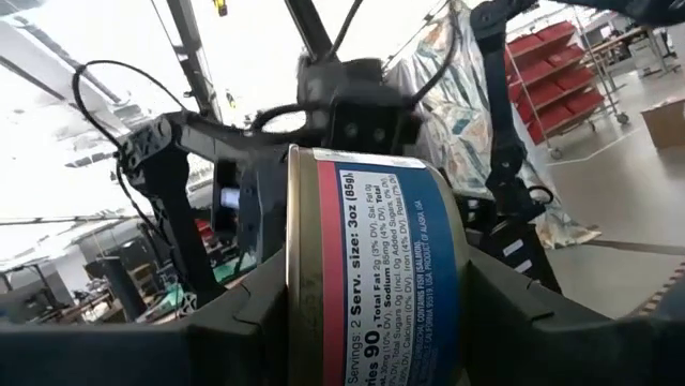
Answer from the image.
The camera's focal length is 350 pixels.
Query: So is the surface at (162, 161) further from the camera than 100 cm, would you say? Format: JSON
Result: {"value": false}
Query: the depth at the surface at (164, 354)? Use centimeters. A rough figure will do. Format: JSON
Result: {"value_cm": 4}
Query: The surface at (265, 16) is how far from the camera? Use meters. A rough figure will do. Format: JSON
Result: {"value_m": 2.92}
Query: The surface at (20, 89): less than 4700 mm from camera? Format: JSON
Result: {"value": true}
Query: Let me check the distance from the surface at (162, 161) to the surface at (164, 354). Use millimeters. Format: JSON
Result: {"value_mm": 467}
